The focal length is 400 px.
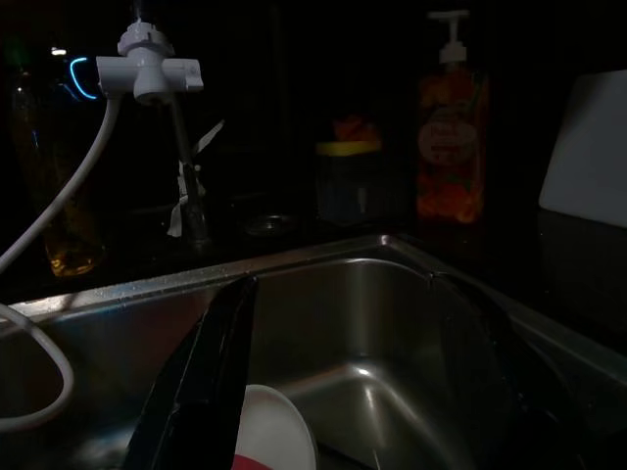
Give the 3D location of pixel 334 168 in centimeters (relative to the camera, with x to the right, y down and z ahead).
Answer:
(2.8, -8.5, 56.7)

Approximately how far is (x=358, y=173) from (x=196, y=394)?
52.1 cm

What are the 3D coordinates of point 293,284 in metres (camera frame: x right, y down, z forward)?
(-0.028, 0.074, 0.525)

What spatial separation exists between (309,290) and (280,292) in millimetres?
39

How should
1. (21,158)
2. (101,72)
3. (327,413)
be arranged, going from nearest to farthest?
1. (101,72)
2. (21,158)
3. (327,413)

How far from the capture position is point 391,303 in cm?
52.0

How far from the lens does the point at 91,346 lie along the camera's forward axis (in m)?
0.461

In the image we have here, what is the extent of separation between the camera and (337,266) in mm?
540

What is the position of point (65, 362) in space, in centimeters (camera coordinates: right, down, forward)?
(-25.8, 13.9, 40.6)

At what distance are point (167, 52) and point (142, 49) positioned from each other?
0.019m

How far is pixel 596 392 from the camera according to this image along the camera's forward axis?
11.02 inches

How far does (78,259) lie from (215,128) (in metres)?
0.238

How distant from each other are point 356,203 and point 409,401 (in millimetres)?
277

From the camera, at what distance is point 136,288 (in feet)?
1.581

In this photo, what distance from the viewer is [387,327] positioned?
532 millimetres

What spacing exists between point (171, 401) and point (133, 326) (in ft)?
1.514

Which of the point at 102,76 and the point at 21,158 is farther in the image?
the point at 21,158

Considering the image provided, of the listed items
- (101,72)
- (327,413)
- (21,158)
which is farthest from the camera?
(327,413)

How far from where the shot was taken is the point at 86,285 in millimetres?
480

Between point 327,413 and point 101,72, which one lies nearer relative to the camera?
point 101,72

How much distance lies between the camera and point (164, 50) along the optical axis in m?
0.333

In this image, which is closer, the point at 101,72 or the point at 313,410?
the point at 101,72

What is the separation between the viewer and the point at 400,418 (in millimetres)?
490
